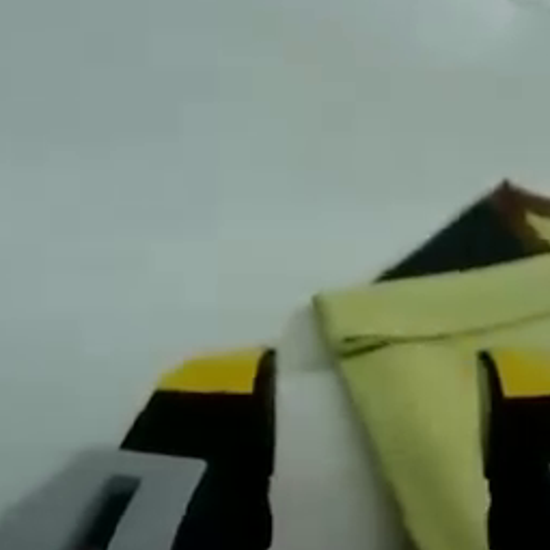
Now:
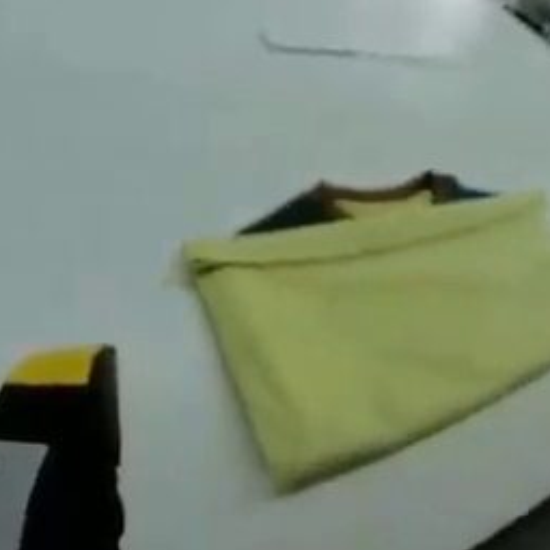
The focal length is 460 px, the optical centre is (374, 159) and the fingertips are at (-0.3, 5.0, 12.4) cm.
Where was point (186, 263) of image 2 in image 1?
[329, 338]
